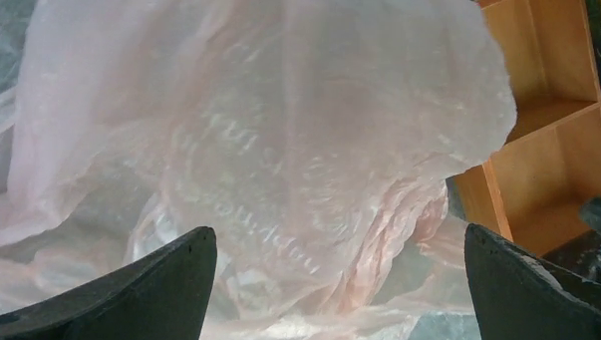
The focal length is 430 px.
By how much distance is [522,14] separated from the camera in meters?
0.28

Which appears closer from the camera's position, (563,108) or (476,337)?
(563,108)

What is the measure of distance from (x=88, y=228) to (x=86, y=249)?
0.01 m

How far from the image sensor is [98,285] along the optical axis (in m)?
0.10

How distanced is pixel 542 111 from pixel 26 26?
31.8cm

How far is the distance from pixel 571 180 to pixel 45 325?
346 millimetres

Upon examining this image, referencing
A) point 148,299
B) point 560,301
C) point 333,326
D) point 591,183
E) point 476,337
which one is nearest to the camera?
point 560,301

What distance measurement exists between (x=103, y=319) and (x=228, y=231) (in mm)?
119

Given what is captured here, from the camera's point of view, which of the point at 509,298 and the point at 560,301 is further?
the point at 509,298

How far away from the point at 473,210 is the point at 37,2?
291 mm

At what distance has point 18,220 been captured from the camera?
25.6 cm

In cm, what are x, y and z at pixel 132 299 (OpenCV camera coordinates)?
(-3.5, 2.7, 9.3)

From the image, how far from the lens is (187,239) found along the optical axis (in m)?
0.13

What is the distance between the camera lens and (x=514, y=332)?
0.10 m

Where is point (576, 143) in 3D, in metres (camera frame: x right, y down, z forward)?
(0.200, -0.020, 0.293)

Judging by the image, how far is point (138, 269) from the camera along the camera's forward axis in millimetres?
107

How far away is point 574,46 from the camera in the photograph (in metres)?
0.26

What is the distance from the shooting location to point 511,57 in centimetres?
28.8

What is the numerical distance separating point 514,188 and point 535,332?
0.818 ft

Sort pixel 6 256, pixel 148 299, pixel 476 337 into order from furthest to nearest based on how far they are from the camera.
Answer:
1. pixel 476 337
2. pixel 6 256
3. pixel 148 299

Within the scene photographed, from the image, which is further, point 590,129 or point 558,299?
point 590,129

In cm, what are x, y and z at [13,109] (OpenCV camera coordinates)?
(-16.0, -3.4, 25.8)

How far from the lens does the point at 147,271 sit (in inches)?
4.14
